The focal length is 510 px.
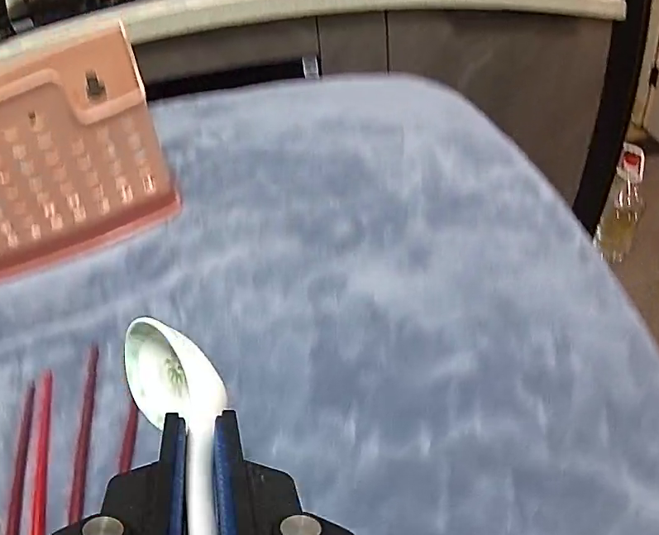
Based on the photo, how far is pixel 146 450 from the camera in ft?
0.801

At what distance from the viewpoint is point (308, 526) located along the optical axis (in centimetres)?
7.3

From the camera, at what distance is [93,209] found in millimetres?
351

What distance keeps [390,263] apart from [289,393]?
0.113m

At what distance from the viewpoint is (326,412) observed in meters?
0.261

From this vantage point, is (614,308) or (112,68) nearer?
(614,308)

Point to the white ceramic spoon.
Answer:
(176,381)

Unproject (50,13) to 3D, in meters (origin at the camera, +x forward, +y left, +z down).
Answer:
(0.800, 0.504, -0.512)

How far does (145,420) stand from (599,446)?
25.1 cm

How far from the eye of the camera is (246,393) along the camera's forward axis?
0.268 metres

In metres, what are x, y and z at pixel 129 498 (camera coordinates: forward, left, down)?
(0.076, 0.033, 0.040)

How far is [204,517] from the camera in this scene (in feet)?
0.293

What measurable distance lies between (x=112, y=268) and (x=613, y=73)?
1.089 metres

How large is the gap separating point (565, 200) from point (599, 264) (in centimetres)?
94.4

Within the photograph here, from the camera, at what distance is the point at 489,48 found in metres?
0.868

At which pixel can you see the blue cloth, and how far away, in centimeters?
(404, 327), 29.8 centimeters

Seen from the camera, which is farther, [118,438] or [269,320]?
[269,320]

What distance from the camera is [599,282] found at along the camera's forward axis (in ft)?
1.052

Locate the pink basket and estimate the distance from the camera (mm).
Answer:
(40, 170), 310 mm

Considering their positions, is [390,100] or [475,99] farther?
[475,99]
